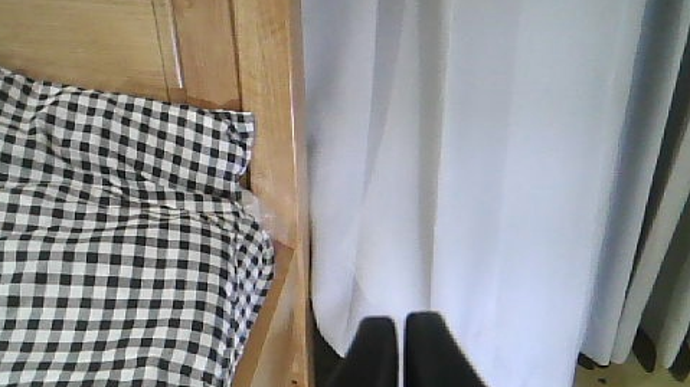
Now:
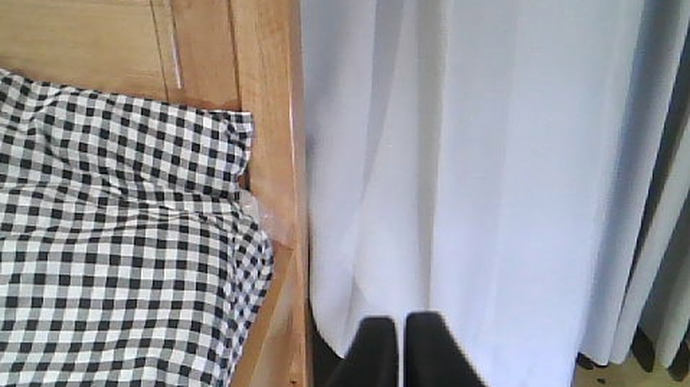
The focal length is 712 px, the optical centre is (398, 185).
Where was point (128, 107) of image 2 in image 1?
[130, 106]
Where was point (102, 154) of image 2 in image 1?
[104, 154]
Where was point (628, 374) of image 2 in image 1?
[629, 374]
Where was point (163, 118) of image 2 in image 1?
[164, 118]
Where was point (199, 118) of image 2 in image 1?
[200, 118]
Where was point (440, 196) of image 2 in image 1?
[441, 196]
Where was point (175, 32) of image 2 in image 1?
[176, 31]
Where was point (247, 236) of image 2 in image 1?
[248, 236]
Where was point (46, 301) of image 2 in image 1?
[47, 301]
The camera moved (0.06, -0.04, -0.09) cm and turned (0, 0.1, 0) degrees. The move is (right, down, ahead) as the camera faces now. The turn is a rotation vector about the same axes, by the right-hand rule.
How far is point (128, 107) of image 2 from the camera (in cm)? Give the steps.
In image 1: (130, 106)
Lens distortion: small
With the camera's turn undone = (130, 106) rotated by (0, -0.1, 0) degrees = (129, 106)
Shift in x = 129 - 128 = 1 px, too small to triangulate
Depth ~ 83.0 cm
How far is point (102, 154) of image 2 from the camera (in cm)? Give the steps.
In image 1: (104, 154)
Lens distortion: small
With the camera's turn undone = (104, 154) rotated by (0, -0.1, 0) degrees = (103, 154)
Shift in x = 103 - 102 = 1 px, too small to triangulate
Depth ~ 80.7 cm
